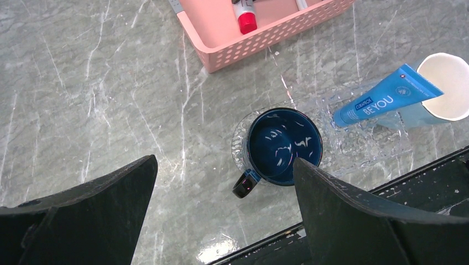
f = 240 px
Which direction, left or right in the image, do you nudge the glossy dark blue mug @ <282, 144> to move it nearer the white mug @ <451, 85>? -> right
Claim one: the flat blue toothpaste tube @ <387, 96> sits left of the glossy dark blue mug @ <282, 144>. Claim two: the flat blue toothpaste tube @ <387, 96> sits right of the glossy dark blue mug @ <282, 144>. Which claim is true, the first claim or the second claim? -> the second claim
If each object's y is its pixel distance from the top edge of the image, which is farther from zero, the glossy dark blue mug @ <282, 144> or the white mug @ <451, 85>? -> the glossy dark blue mug
Which direction in the picture, right or left, would the white mug @ <451, 85> travel if it were pushed directly toward the gripper? -> left
